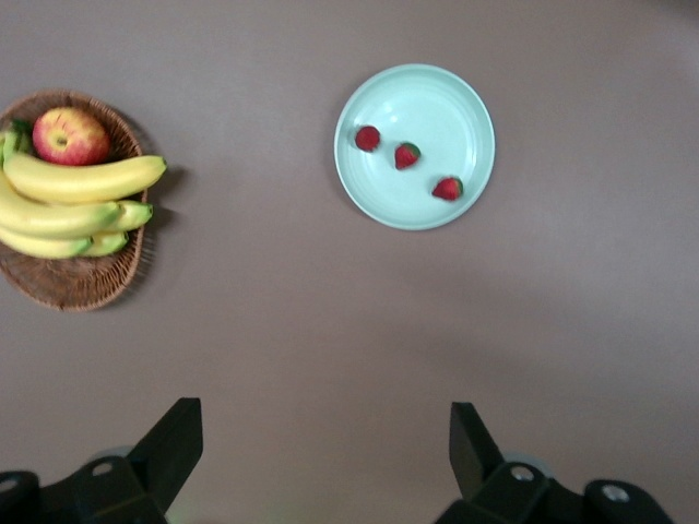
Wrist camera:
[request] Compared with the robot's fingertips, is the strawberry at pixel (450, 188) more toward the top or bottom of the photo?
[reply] top
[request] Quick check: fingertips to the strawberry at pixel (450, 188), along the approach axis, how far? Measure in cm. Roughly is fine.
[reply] ~37 centimetres
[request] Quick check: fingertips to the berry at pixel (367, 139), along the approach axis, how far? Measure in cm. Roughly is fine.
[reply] ~37 centimetres
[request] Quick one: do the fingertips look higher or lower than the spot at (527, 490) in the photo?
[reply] higher
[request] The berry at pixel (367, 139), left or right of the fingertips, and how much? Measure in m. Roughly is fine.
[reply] 0.03 metres to the right
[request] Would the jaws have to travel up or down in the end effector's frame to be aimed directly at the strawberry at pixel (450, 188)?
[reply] up
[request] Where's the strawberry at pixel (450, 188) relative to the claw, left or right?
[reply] right
